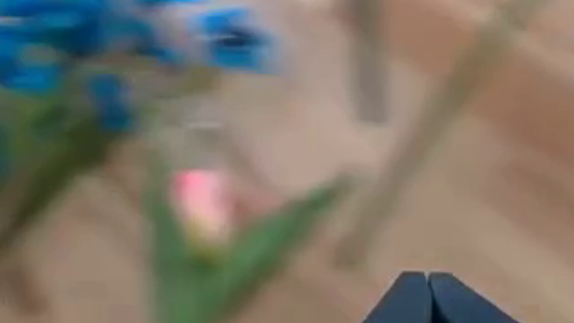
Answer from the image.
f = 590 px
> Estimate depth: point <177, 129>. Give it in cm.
About 30.1 cm
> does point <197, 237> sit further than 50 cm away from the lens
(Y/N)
N
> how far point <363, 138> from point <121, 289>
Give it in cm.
About 13.1 cm
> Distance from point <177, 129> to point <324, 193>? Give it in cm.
About 8.7 cm
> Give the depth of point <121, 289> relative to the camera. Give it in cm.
About 28.1 cm
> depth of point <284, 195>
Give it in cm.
About 26.4 cm
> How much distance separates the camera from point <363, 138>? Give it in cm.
About 25.9 cm
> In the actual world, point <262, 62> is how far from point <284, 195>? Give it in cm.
About 6.0 cm
